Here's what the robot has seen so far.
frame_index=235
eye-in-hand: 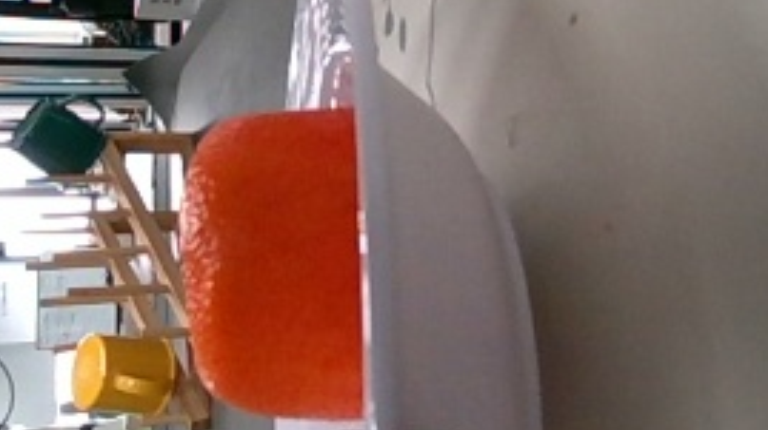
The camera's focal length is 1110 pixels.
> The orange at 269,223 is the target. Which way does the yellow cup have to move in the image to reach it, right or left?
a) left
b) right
b
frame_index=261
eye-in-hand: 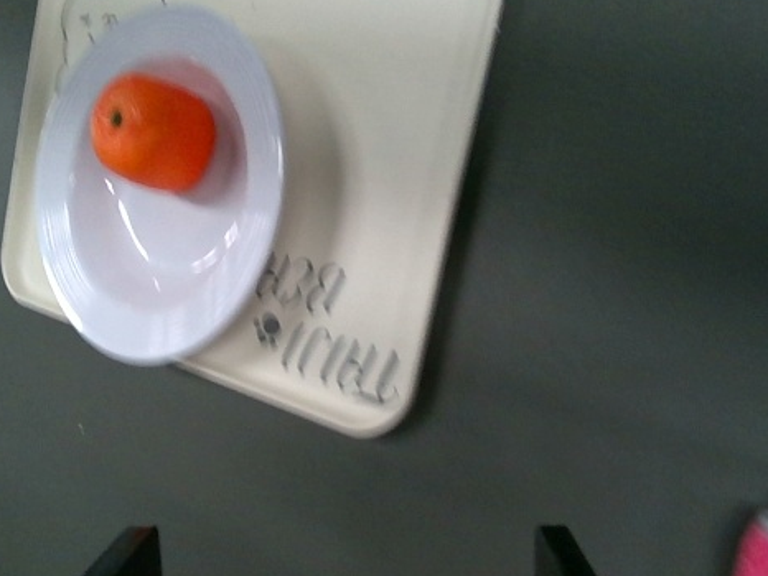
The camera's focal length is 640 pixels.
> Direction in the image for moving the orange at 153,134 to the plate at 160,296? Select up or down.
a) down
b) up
a
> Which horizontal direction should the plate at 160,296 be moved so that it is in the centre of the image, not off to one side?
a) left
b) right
b
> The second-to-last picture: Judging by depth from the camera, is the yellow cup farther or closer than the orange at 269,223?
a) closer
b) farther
b
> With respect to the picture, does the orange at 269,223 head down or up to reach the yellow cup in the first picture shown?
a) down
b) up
a
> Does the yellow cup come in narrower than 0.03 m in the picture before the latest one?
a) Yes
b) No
b
